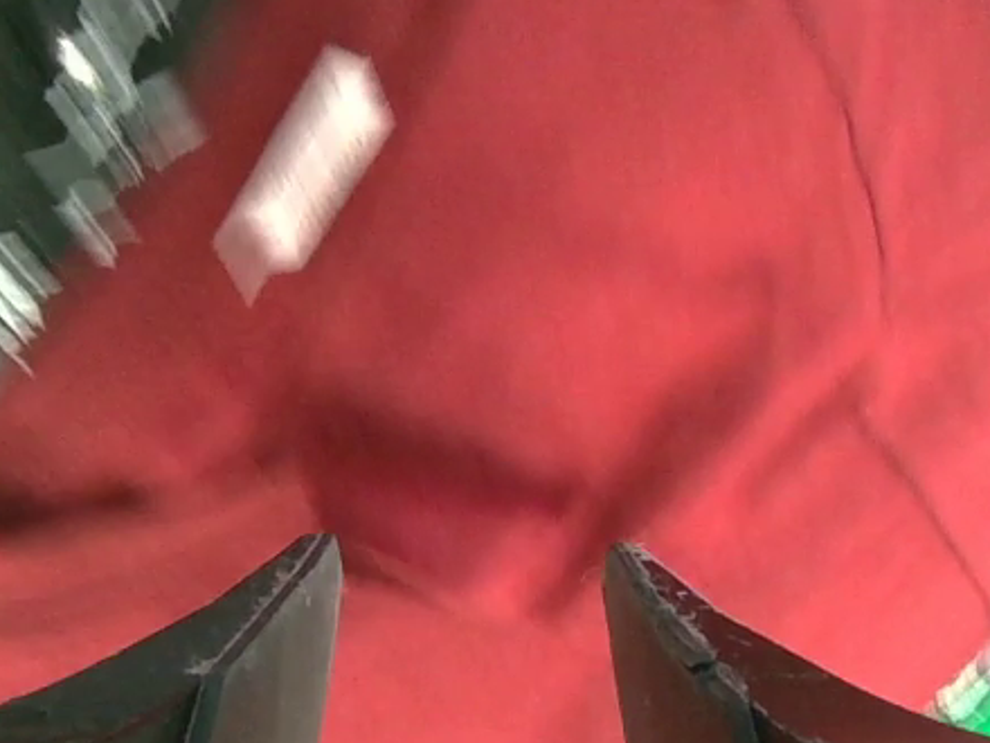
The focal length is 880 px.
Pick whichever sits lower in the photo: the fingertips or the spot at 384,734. The spot at 384,734.
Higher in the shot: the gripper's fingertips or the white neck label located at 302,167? The white neck label located at 302,167.
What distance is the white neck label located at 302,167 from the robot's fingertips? 3.0 in.
